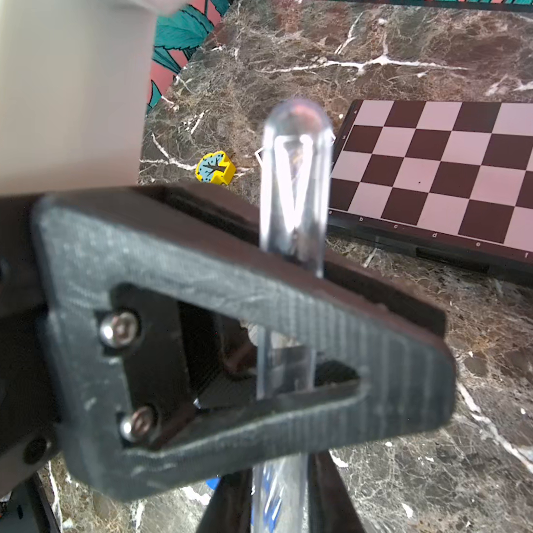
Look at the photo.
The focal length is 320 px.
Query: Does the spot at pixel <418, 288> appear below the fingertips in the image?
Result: No.
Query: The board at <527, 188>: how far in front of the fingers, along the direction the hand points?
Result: 7.7 inches forward.
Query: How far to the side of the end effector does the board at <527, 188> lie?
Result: Close to 7.7 inches to the right.
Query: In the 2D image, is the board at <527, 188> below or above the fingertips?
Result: The board at <527, 188> appears above the fingertips in the 2D image.
